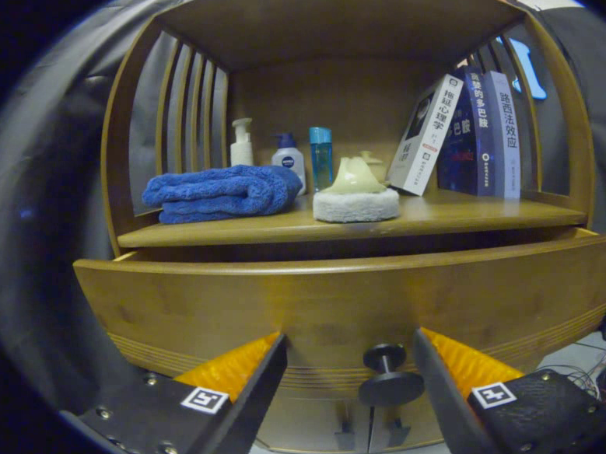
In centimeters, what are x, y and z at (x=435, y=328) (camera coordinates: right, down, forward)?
(8.0, 7.3, 13.1)

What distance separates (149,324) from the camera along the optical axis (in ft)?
0.549

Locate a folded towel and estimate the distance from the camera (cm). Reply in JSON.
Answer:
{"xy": [220, 192], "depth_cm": 25.2}

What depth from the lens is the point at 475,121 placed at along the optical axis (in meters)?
0.297

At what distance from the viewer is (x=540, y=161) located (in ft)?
0.755

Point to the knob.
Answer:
(388, 372)

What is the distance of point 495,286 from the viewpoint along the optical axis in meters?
0.121

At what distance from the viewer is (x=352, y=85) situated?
1.550 ft

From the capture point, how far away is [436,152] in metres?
0.330

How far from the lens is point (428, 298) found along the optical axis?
5.06 inches

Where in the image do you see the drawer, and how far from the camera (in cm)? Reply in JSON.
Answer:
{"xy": [345, 303], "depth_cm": 13.6}

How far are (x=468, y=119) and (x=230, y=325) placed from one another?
17.51 inches

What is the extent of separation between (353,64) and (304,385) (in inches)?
25.45

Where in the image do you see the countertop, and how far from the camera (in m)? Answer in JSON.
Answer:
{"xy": [454, 218], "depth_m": 0.184}

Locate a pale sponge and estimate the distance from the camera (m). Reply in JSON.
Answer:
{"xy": [357, 197], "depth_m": 0.190}

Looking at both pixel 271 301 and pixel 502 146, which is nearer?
pixel 271 301

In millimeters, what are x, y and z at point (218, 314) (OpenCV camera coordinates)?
(-57, 63, 151)

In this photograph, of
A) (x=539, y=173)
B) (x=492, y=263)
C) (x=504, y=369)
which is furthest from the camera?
(x=539, y=173)

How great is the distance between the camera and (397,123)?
1.578ft

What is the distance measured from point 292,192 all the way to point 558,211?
0.322 m

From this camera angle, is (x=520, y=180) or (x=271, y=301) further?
(x=520, y=180)

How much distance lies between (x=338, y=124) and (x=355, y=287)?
18.45 inches
